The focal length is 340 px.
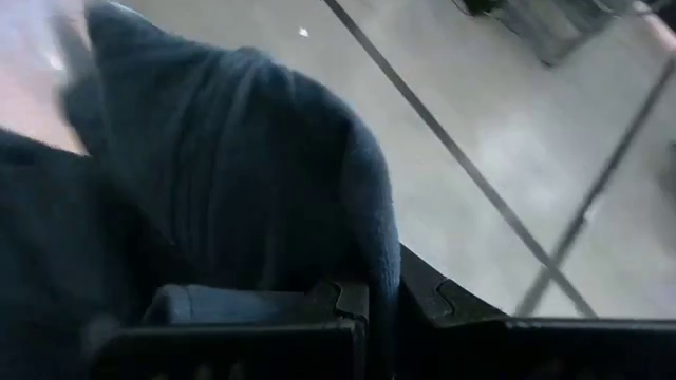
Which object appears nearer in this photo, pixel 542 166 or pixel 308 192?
pixel 308 192

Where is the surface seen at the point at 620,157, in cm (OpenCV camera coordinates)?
(188.4, -22.6, 230.6)

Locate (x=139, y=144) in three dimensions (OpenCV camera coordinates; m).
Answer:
(-0.072, -0.016, 0.118)

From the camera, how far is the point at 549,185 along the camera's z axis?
1.894 m

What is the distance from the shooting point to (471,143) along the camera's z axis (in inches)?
69.73

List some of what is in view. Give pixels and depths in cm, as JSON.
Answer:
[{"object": "dark cloth", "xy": [223, 179], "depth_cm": 10.3}]

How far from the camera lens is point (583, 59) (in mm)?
2645

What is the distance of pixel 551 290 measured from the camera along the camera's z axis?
1.593 metres

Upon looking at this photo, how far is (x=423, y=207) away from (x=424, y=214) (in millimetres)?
34

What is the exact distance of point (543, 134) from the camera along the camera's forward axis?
6.751 feet

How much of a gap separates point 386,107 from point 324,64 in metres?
0.345

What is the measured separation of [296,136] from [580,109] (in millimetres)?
2838

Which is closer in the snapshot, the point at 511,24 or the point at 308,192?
the point at 308,192

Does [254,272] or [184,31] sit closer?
[254,272]

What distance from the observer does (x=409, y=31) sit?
1.921 meters

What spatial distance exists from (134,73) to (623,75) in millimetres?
3740

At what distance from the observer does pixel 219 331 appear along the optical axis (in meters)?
0.034

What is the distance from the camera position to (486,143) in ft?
5.962
